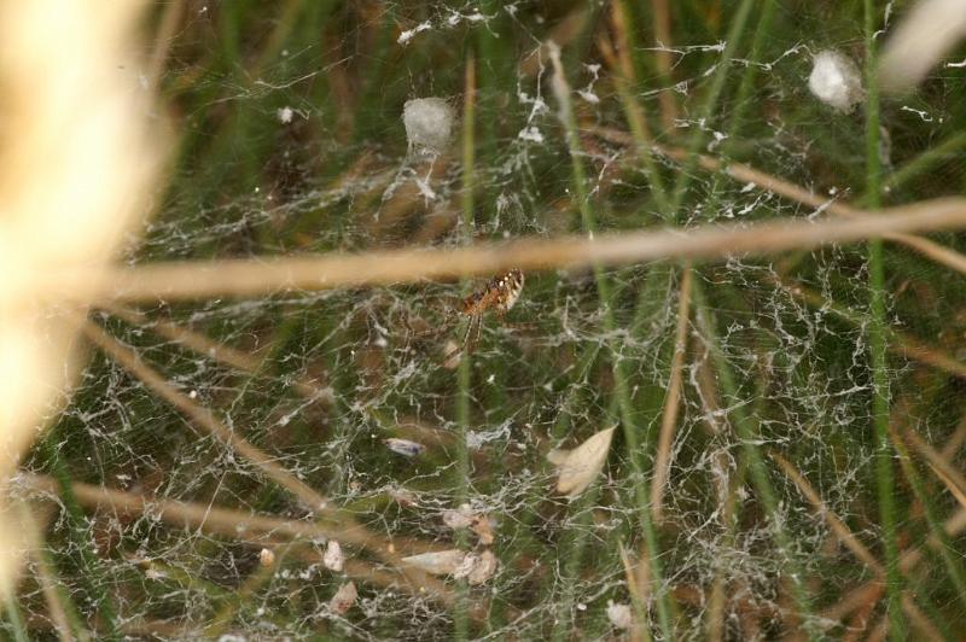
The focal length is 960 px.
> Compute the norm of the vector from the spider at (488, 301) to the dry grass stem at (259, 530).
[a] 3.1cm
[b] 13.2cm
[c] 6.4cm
a
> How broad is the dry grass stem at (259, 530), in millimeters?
3mm
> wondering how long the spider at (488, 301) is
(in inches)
0.4in
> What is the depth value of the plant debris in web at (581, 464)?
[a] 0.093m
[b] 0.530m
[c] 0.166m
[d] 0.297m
a
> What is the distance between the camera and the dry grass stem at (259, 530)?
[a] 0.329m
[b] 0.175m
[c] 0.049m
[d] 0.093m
d
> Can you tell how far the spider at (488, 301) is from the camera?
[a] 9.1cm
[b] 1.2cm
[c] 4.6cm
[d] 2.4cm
a
